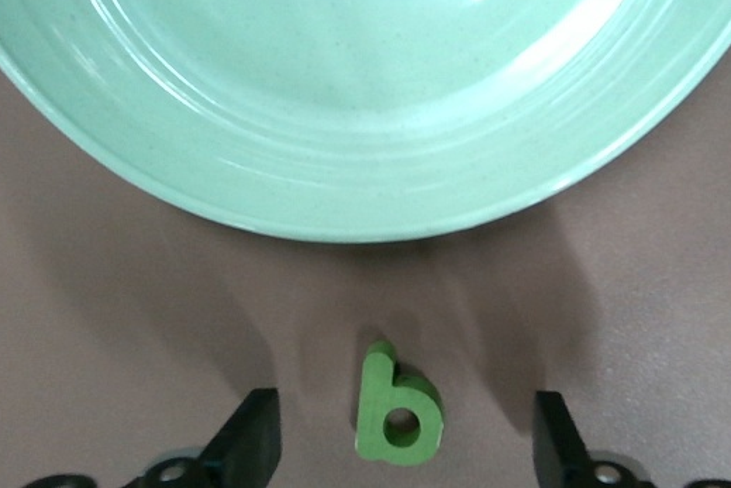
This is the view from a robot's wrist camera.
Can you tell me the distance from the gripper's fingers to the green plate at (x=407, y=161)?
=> 0.083 m
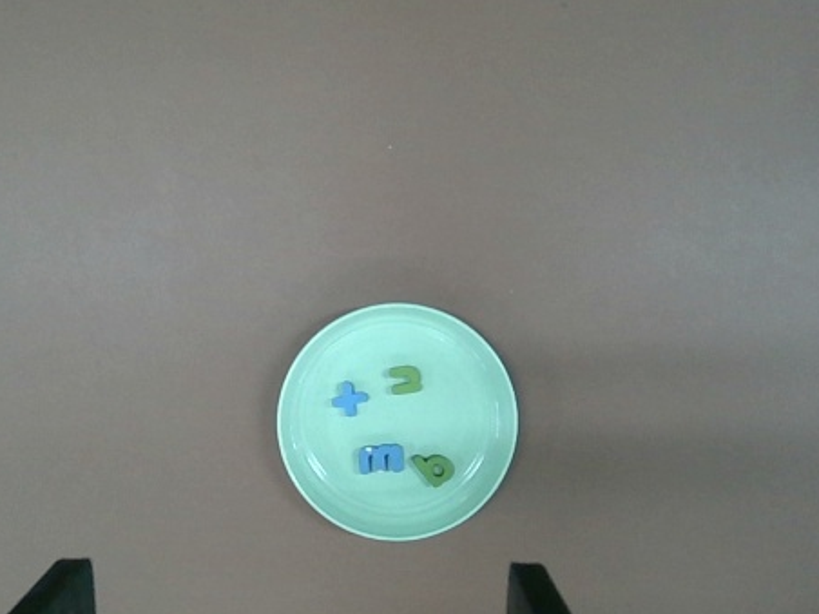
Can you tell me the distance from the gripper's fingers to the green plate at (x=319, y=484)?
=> 0.443 m
